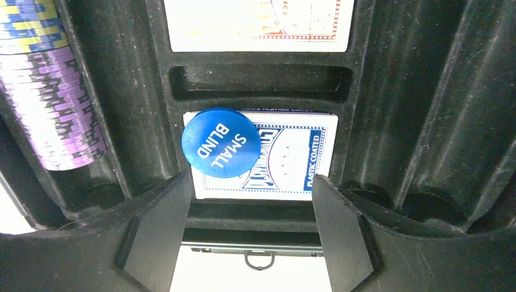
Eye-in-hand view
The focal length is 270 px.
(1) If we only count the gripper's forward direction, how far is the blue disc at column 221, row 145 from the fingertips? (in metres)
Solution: 0.022 m
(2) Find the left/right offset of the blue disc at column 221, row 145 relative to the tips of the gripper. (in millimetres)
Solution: left by 18 mm
